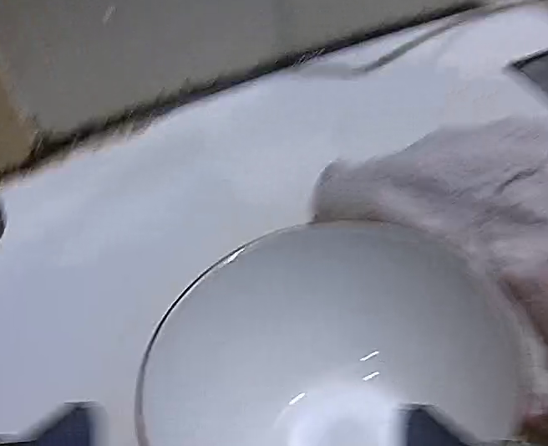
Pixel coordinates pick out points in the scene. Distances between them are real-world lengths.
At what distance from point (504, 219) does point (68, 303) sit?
214mm

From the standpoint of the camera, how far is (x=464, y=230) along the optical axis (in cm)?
24.3

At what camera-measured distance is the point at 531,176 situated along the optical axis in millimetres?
241

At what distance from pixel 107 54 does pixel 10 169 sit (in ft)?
0.333

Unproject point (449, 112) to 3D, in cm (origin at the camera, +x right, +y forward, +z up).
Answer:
(10.7, 36.8, 6.8)

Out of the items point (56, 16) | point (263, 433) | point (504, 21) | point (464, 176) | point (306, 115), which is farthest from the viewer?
point (504, 21)

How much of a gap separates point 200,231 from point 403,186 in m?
0.122

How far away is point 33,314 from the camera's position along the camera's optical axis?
30.6cm

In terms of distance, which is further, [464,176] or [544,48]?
[544,48]

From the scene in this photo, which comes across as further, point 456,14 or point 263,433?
point 456,14

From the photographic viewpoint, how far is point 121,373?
271 millimetres

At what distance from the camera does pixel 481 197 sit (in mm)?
242

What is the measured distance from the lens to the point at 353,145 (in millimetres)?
358

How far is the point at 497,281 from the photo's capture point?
234 millimetres

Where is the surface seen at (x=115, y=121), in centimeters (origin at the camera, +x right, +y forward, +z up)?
(-10.6, 40.9, 6.9)

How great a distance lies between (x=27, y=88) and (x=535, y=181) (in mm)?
299

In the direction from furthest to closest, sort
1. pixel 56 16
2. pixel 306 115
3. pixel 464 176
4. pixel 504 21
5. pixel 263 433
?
pixel 504 21 > pixel 306 115 > pixel 56 16 > pixel 464 176 > pixel 263 433

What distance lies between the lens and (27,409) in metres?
0.264

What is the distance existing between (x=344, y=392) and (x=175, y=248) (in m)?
0.133

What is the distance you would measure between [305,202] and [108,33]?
16.4 centimetres

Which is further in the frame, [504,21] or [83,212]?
[504,21]

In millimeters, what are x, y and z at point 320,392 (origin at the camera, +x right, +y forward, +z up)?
(17, 226, -62)

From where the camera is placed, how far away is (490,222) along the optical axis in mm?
241
